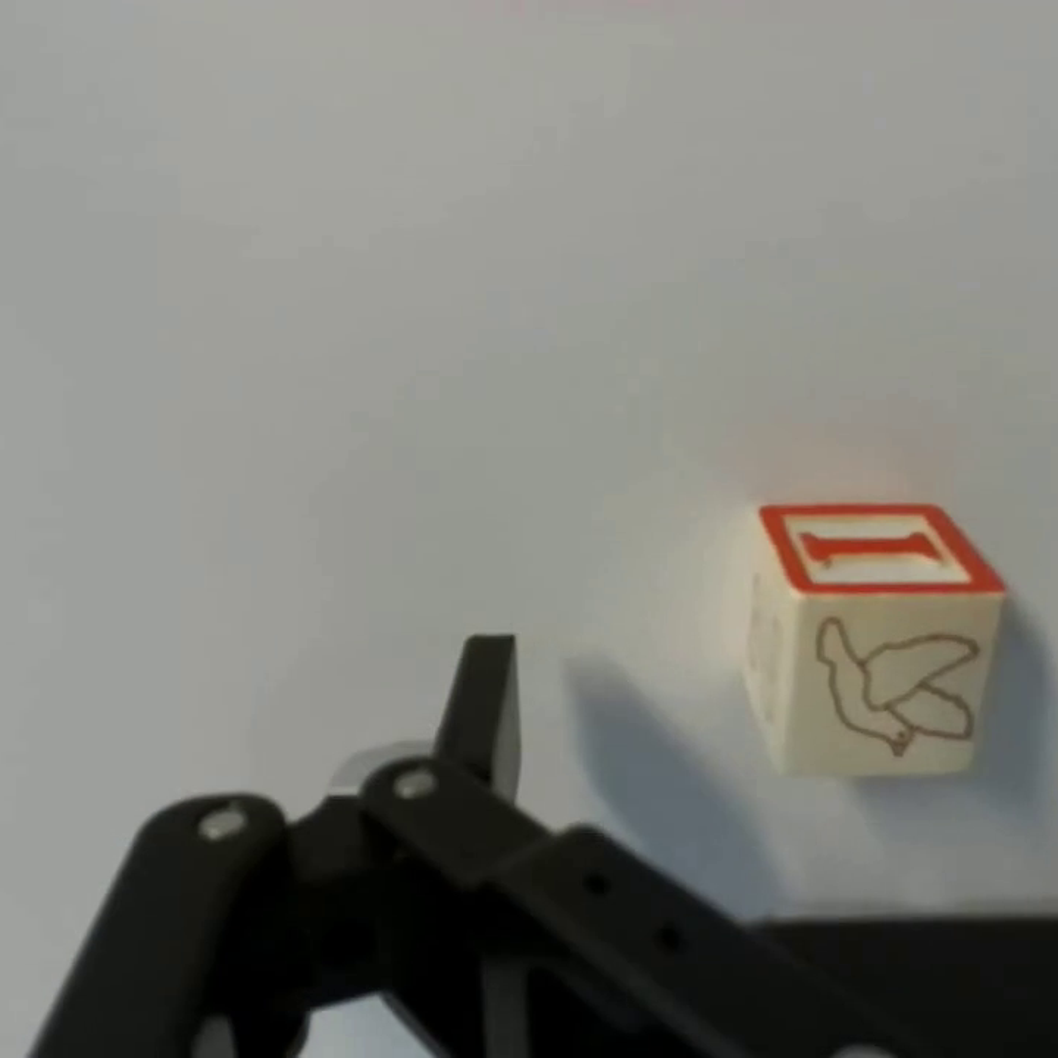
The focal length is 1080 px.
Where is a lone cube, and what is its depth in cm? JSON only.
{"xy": [891, 678], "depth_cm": 14.4}
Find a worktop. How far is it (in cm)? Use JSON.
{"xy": [106, 368], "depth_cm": 15.0}
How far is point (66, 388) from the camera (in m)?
0.151
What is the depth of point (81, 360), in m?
0.150
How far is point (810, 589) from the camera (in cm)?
14.0
